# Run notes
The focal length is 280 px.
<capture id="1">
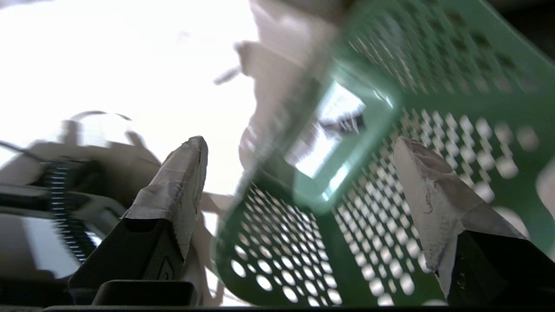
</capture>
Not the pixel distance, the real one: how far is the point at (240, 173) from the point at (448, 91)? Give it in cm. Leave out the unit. 42.1
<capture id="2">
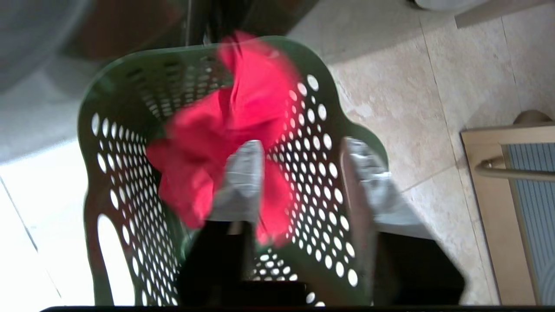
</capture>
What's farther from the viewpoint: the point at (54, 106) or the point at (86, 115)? point at (54, 106)
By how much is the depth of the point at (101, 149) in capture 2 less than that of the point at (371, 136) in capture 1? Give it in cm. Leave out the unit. 34.1
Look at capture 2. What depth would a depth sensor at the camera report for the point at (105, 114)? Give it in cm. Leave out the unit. 28.3
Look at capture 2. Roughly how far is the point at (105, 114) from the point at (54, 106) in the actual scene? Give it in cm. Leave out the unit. 9.1
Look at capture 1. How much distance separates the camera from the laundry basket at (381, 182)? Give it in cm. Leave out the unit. 53.0
